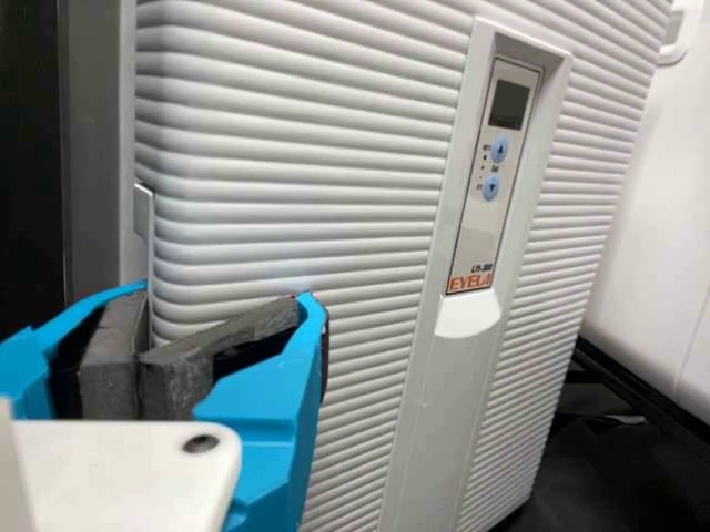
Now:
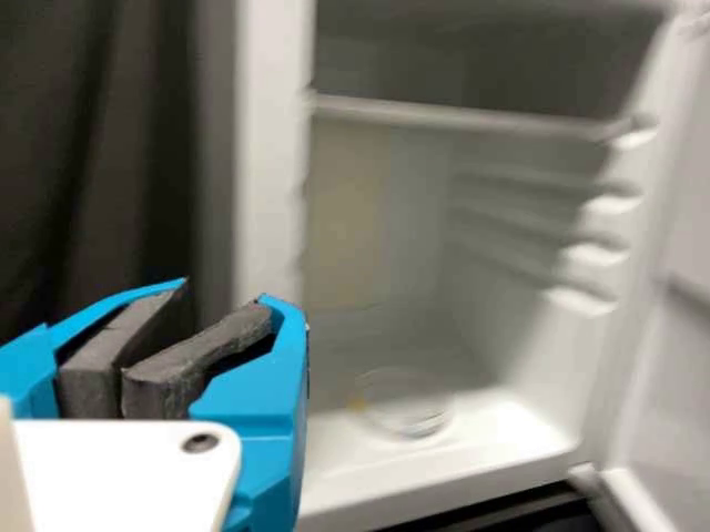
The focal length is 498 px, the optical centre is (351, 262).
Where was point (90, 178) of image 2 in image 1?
out of view
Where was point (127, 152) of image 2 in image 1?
out of view
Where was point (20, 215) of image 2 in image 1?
out of view
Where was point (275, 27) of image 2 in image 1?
out of view
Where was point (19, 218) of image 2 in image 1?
out of view
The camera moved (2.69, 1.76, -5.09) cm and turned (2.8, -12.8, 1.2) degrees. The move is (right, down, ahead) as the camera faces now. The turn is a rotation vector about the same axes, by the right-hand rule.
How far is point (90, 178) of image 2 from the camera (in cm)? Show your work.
In image 1: out of view, so can't triangulate
Estimated depth ≈ 40.7 cm
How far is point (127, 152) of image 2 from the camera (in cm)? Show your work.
In image 1: out of view, so can't triangulate
Estimated depth ≈ 40.5 cm
